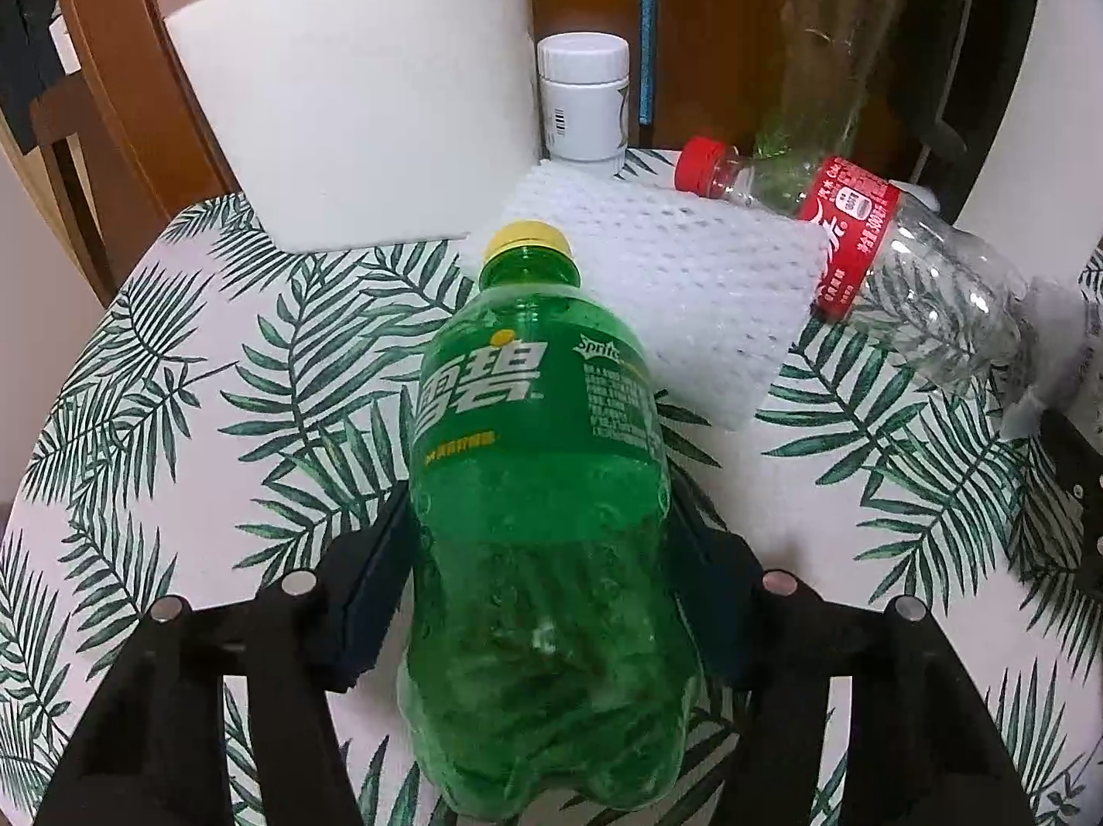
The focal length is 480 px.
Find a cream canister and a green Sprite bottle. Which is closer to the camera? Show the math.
Cream canister: pixel (354, 92), depth ≈ 14.9 cm
Green Sprite bottle: pixel (539, 479), depth ≈ 8.1 cm
Comparison: 8.1 < 14.9
Closer to the camera: green Sprite bottle
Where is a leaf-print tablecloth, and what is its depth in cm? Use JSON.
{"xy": [191, 401], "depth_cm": 17.0}
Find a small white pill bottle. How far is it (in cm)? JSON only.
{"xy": [584, 100], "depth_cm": 19.5}
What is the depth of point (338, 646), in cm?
6.4
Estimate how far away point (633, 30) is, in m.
0.19
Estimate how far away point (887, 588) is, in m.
0.10
